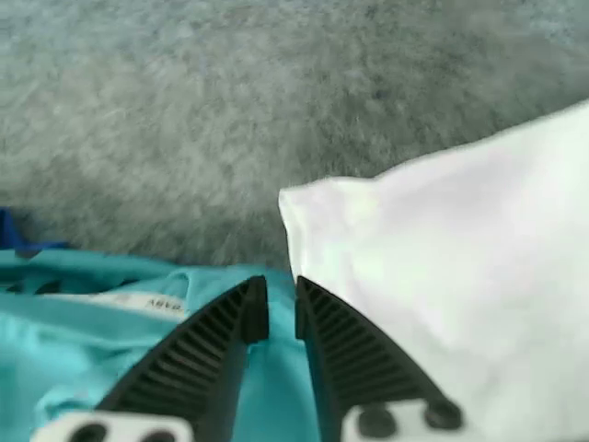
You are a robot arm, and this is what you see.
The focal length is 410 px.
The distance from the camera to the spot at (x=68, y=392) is 13 cm.
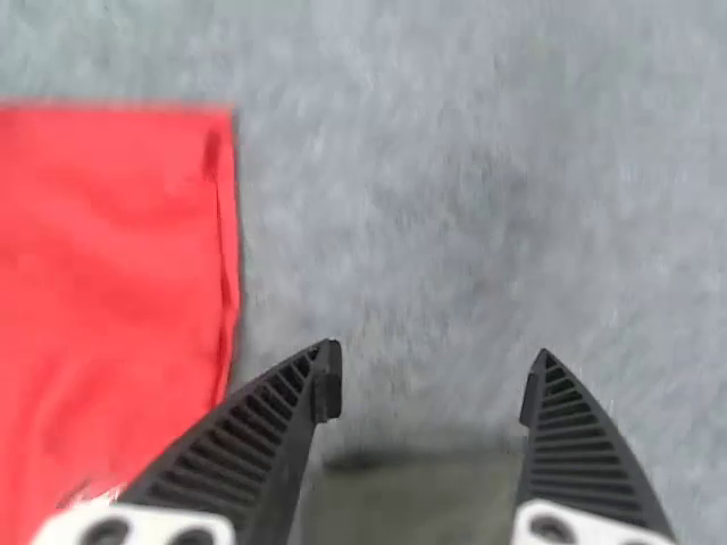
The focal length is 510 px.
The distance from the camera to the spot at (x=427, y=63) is 25 cm.
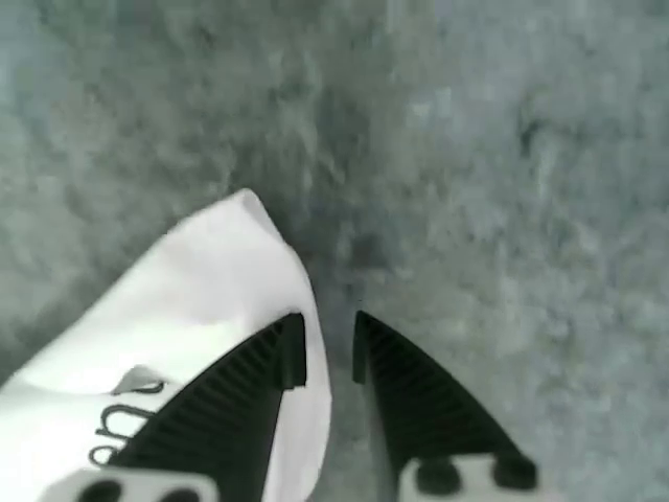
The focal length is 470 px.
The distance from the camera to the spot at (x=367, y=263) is 13 cm.
